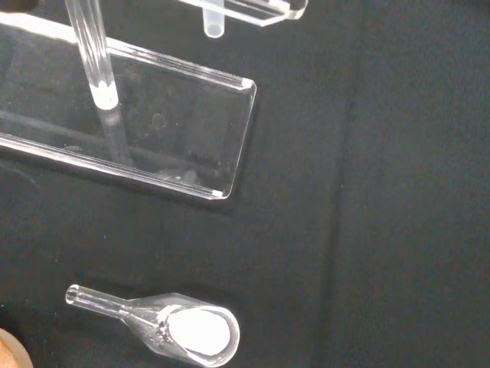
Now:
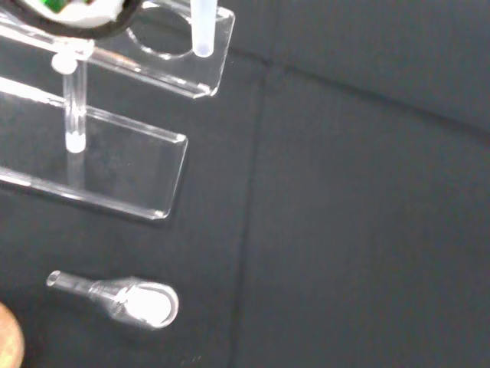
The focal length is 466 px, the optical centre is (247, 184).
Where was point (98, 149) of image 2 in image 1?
[136, 103]
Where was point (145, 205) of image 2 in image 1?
[199, 181]
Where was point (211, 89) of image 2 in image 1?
[293, 8]
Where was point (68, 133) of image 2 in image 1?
[92, 82]
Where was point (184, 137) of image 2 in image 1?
[251, 83]
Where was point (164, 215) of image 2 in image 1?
[224, 194]
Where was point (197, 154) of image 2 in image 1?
[270, 107]
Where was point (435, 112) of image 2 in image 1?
out of view
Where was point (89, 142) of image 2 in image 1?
[124, 95]
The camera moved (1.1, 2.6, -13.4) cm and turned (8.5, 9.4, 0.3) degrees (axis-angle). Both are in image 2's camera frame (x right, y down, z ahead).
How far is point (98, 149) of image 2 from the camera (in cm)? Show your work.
Same point in image 1: (136, 103)
Lens distortion: small
With the camera's turn undone = (136, 103) rotated by (-8.5, -9.4, -0.3) degrees = (53, 171)
Disparity in x = 53 - 98 = -45 px
Pixels from centre = 53 - 247 = -194 px
Depth = (focal length · move right - pixels from centre · move ahead) / disparity = (466 · 1.1 - (-194) · (-13.4)) / (-45) = (512.6 - 2599.6) / (-45) = -2087 / (-45) = 46.4 cm
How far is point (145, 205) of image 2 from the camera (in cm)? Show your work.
Same point in image 1: (199, 181)
Lens distortion: small
With the camera's turn undone = (199, 181) rotated by (-8.5, -9.4, -0.3) degrees = (119, 252)
Disparity in y = 252 - 205 = 47 px
Pixels from centre = 252 - 184 = 68 px
Depth = (focal length · move down - pixels from centre · move ahead) / disparity = (466 · 2.6 - 68 · (-13.4)) / 47 = (1211.6 - (-911.2)) / 47 = 2122.8 / 47 = 45.2 cm
